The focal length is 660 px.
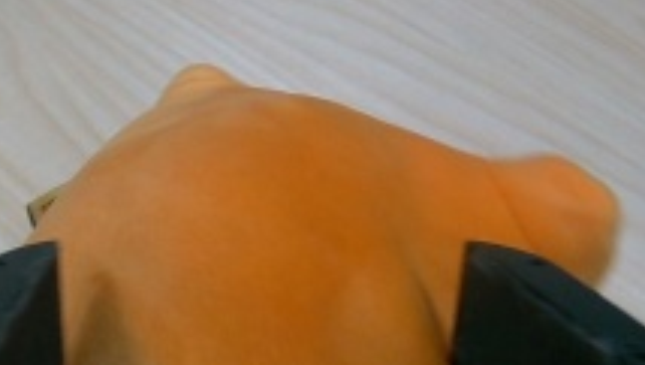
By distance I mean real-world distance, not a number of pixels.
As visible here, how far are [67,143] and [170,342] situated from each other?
16.8 cm

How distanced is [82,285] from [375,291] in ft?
0.148

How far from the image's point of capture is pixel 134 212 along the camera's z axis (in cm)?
10.0

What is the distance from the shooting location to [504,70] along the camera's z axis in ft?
0.854

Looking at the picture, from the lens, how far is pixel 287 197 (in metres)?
0.123

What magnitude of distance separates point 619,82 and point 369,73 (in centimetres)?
8.8

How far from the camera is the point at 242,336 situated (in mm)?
90

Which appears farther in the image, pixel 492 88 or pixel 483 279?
pixel 492 88

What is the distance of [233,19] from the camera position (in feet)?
0.877

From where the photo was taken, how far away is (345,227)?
0.356ft

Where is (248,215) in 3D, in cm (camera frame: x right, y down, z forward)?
(-1.4, 0.6, 11.7)

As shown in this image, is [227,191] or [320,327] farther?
[227,191]

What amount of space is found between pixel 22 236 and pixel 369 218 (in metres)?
0.152

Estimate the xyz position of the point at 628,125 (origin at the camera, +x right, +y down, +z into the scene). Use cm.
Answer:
(10.3, -1.9, 25.1)

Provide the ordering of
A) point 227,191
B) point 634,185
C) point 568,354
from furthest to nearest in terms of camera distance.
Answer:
point 634,185 > point 227,191 > point 568,354

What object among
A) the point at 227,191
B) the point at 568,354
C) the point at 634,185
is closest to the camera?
the point at 568,354

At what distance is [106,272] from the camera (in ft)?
0.312

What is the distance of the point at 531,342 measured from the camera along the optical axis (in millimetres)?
84

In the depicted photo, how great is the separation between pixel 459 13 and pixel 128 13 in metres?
0.131

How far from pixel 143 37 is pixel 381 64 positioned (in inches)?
3.70

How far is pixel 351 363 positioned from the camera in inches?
3.68

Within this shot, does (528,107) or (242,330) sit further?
(528,107)

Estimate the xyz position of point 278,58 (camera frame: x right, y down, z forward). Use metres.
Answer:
(-0.018, -0.047, 0.258)
